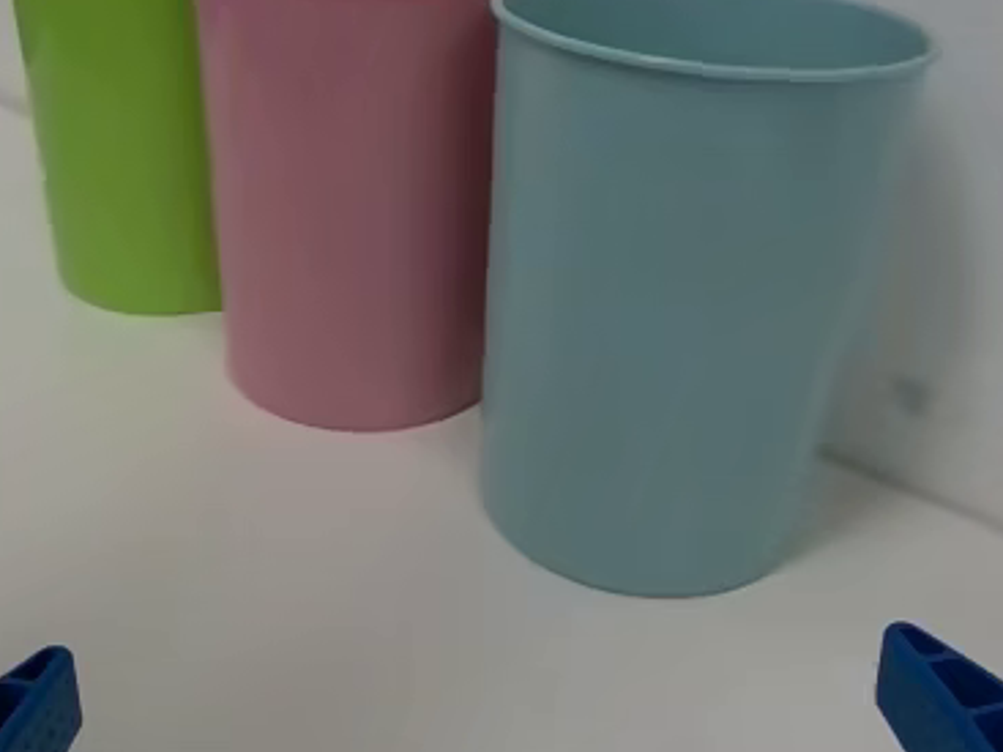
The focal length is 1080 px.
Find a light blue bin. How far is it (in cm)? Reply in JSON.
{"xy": [687, 231], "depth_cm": 36.2}
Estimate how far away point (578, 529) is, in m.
0.442
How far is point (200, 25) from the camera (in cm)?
47.9
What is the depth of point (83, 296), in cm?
64.5
